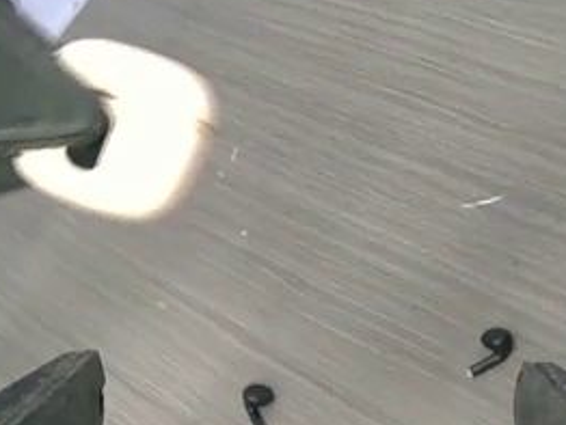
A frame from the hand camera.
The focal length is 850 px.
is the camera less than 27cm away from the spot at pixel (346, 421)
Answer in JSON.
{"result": false}

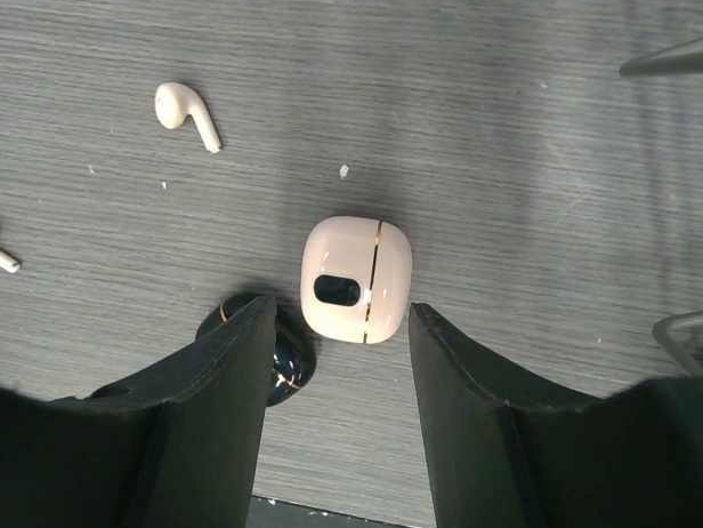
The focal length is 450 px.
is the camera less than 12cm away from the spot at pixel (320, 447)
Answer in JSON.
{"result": false}

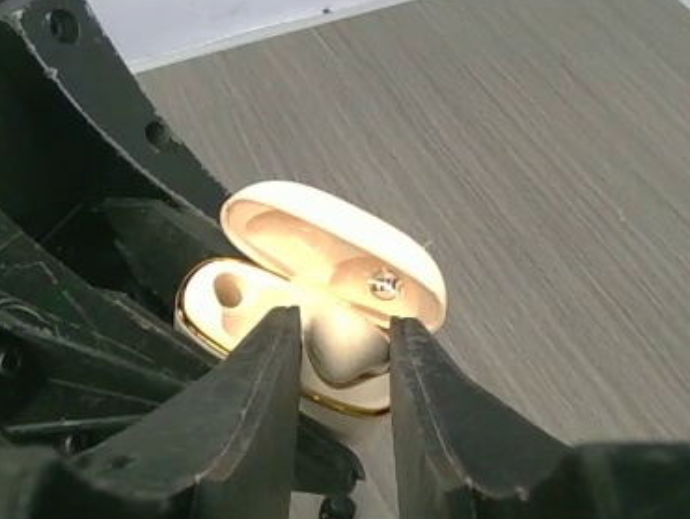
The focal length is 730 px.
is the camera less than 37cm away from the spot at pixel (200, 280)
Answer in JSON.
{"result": true}

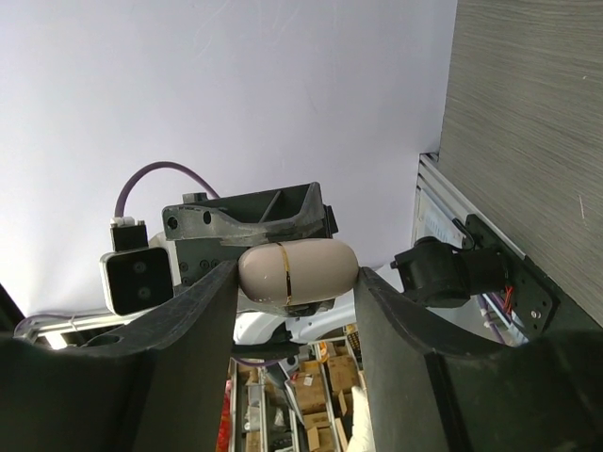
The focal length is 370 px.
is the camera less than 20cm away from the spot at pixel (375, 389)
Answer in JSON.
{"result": true}

